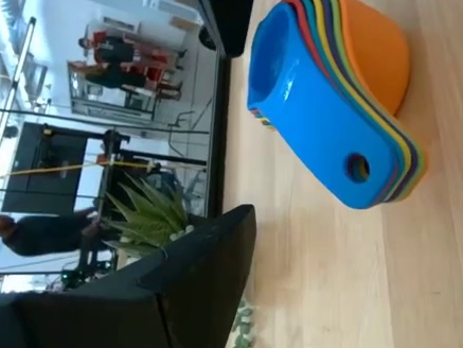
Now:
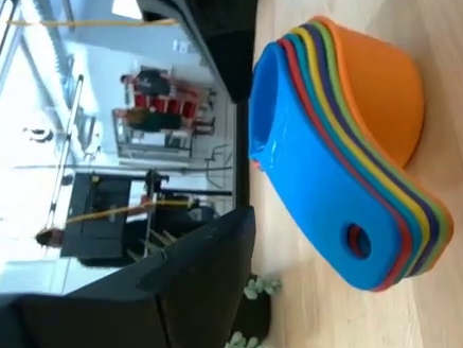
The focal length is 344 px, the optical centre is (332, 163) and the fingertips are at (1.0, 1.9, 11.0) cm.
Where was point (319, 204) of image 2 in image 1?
[325, 140]
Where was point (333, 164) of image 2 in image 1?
[340, 106]
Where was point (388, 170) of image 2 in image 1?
[382, 114]
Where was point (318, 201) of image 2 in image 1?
[324, 138]
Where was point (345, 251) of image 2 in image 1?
[346, 178]
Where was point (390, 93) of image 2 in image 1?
[383, 59]
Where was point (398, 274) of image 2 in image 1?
[383, 196]
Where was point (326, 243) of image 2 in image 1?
[329, 173]
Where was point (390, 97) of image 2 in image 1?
[383, 62]
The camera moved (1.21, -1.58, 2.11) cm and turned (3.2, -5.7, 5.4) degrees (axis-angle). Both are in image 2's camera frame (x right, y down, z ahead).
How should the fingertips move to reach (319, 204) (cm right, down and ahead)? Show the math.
Same point in image 1: (325, 140)
Lens distortion: small
Corrected for the turn = (325, 140) rotated by (-3.2, 5.7, -5.4) degrees = (358, 158)
Parallax in y = 158 - 204 = -46 px
Pixels from centre = 158 - 163 = -5 px
Depth = (focal length * move down - pixels from centre * move ahead) / parallax = (344 * (-1.58) - (-5) * 2.11) / (-46) = (-543.52 - (-10.55)) / (-46) = -532.97 / (-46) = 11.6 cm
Right of the camera = (x - centre x) * depth / focal length = (319 - 332) * 11.6 / 344 = -0.4 cm
Down from the camera = (y - centre y) * depth / focal length = (204 - 163) * 11.6 / 344 = 1.4 cm
Offset = (right, down, depth) - fingertips = (-0.4, 1.4, 11.6) - (1.0, 1.9, 11.0) = (-1.4, -0.5, 0.6) cm
Between the fingers? maybe
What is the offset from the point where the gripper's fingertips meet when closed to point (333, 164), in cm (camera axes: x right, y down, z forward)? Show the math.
Same point in image 1: (340, 106)
Lens distortion: small
Corrected for the turn = (340, 106) rotated by (-3.2, 5.7, -5.4) degrees = (370, 123)
Parallax in y = 123 - 164 = -41 px
Pixels from centre = 123 - 163 = -40 px
Depth = (focal length * move down - pixels from centre * move ahead) / parallax = (344 * (-1.58) - (-40) * 2.11) / (-41) = (-543.52 - (-84.4)) / (-41) = -459.12 / (-41) = 11.2 cm
Right of the camera = (x - centre x) * depth / focal length = (333 - 332) * 11.2 / 344 = 0.0 cm
Down from the camera = (y - centre y) * depth / focal length = (164 - 163) * 11.2 / 344 = 0.0 cm
Offset = (right, down, depth) - fingertips = (0.0, 0.0, 11.2) - (1.0, 1.9, 11.0) = (-1.0, -1.9, 0.2) cm
Between the fingers? maybe
